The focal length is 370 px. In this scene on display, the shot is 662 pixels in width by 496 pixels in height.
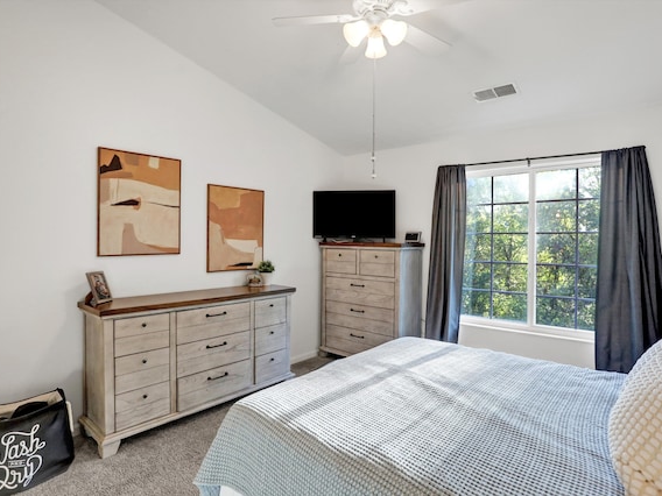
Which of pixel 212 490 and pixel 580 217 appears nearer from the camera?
pixel 212 490

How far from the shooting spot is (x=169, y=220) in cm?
304

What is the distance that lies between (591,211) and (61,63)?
166 inches

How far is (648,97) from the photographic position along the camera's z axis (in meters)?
2.71

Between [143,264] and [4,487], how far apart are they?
1.50 m

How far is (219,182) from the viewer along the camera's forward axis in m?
3.39

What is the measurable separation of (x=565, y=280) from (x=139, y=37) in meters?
4.10

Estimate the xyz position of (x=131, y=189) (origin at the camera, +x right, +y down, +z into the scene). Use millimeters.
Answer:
(-1517, -446, 2817)

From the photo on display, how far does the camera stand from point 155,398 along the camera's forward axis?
2.52 metres

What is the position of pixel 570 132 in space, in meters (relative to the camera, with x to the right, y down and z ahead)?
(2.07, -1.00, 3.14)

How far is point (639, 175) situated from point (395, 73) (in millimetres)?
2044

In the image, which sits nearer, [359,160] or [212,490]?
[212,490]

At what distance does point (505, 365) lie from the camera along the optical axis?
197 cm

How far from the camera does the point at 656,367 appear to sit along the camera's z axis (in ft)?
3.66

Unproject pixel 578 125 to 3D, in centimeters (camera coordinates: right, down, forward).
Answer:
(212, -105, 310)

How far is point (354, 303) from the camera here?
398 cm

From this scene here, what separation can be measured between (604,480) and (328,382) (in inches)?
40.5

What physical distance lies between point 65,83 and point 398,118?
265 centimetres

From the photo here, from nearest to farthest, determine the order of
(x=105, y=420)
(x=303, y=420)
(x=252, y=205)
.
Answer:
(x=303, y=420) < (x=105, y=420) < (x=252, y=205)

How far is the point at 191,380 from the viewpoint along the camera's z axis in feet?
8.87

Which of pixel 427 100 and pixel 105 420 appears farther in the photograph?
pixel 427 100

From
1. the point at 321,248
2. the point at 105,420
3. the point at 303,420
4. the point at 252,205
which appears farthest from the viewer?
the point at 321,248

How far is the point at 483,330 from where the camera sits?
3.63m
